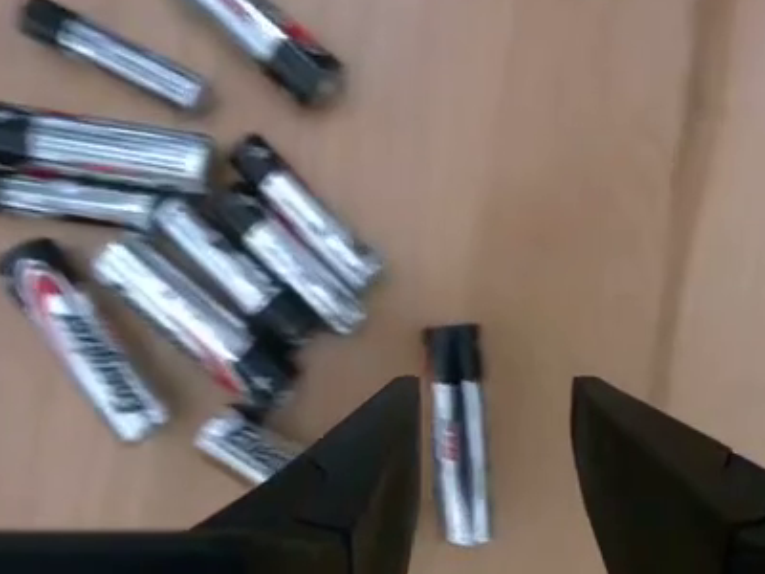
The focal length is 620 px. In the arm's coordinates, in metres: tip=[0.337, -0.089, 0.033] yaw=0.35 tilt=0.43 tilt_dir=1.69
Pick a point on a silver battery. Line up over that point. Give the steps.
Silver battery: pixel (236, 442)
Where the gripper would land: (481, 392)
Gap right in the picture ≈ -0.054 m
Gap up in the picture ≈ -0.011 m
Picture right, in the arm's axes = (cos(yaw), sin(yaw)) = (cos(0.35), sin(0.35)) = (0.939, 0.343)
Picture up, in the arm's axes = (-sin(yaw), cos(yaw)) = (-0.343, 0.939)
Move = gap right * picture right + gap up * picture up = -0.054 * (0.939, 0.343) + (-0.011) * (-0.343, 0.939) = (-0.047, -0.029) m
Target = tip + move = (0.337, -0.089) + (-0.047, -0.029) = (0.290, -0.118) m
Distance to move = sqrt((-0.047)^2 + (-0.029)^2) = 0.055 m
Lined up before the move (within 0.02 m)? 0.055 >= 0.02, so no
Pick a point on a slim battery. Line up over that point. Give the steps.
Slim battery: pixel (52, 142)
Where the gripper would land: (481, 392)
Gap right in the picture ≈ -0.094 m
Gap up in the picture ≈ 0.055 m
Picture right, in the arm's axes = (cos(yaw), sin(yaw)) = (cos(0.35), sin(0.35)) = (0.939, 0.343)
Picture up, in the arm's axes = (-sin(yaw), cos(yaw)) = (-0.343, 0.939)
Move = gap right * picture right + gap up * picture up = -0.094 * (0.939, 0.343) + 0.055 * (-0.343, 0.939) = (-0.107, 0.019) m
Target = tip + move = (0.337, -0.089) + (-0.107, 0.019) = (0.230, -0.070) m
Distance to move = sqrt((-0.107)^2 + 0.019^2) = 0.109 m
Lined up before the move (within 0.02 m)? 0.109 >= 0.02, so no
